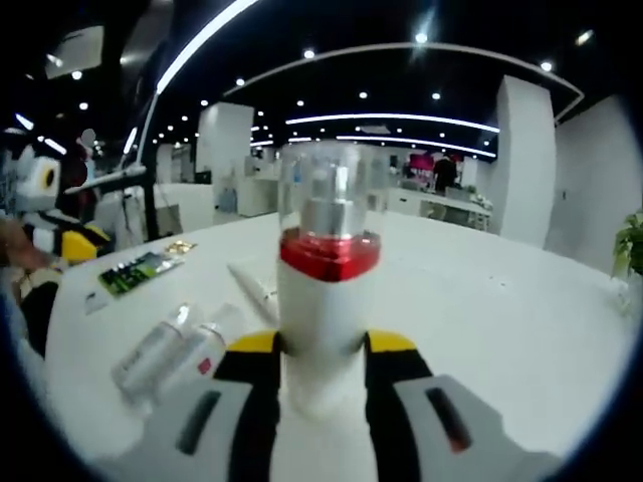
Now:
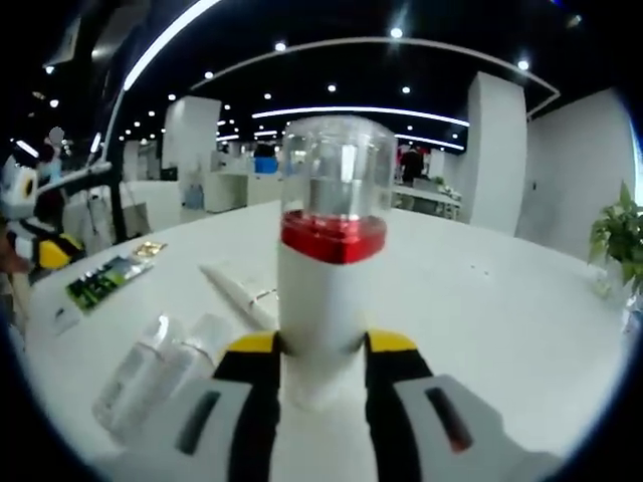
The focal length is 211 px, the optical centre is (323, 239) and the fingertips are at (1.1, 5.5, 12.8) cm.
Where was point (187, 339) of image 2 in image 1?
[205, 323]
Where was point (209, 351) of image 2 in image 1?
[223, 334]
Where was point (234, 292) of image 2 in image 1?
[252, 287]
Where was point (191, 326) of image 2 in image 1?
[211, 313]
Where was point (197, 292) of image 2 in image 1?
[221, 285]
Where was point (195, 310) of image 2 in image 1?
[217, 300]
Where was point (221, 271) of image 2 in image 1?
[244, 269]
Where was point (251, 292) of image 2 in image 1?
[266, 289]
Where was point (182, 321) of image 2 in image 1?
[203, 309]
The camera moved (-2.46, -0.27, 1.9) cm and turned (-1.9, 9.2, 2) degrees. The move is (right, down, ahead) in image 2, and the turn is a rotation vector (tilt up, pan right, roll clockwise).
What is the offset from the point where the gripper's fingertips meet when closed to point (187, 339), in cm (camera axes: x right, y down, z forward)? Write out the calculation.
Match in image 1: (205, 323)
Lens distortion: too large to triangulate
Depth ≈ 14.9 cm
Right of the camera ≈ -12.7 cm
Down from the camera ≈ 9.4 cm
From the fingertips = (right, down, depth) - fingertips = (-12.7, 9.4, 14.9) - (1.1, 5.5, 12.8) = (-13.8, 3.9, 2.1) cm
Between the fingers? no
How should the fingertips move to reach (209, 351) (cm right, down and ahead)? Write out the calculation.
Match in image 1: (223, 334)
Lens distortion: too large to triangulate
Depth ≈ 14.6 cm
Right of the camera ≈ -10.0 cm
Down from the camera ≈ 9.9 cm
From the fingertips = (right, down, depth) - fingertips = (-10.0, 9.9, 14.6) - (1.1, 5.5, 12.8) = (-11.1, 4.4, 1.8) cm
Between the fingers? no
